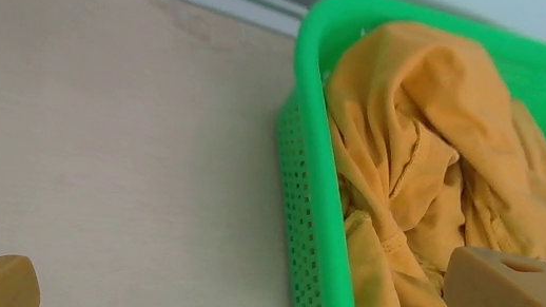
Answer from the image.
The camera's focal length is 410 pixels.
Prompt: If an object at the centre and the basket at (538,71) were listed from right to left, would the basket at (538,71) be listed before or after the centre object?
Options: before | after
Response: before

Prompt: Ignoring the half of the frame that the part of the basket at (538,71) is in, which half remains to look at, right or left?
Options: right | left
Response: left

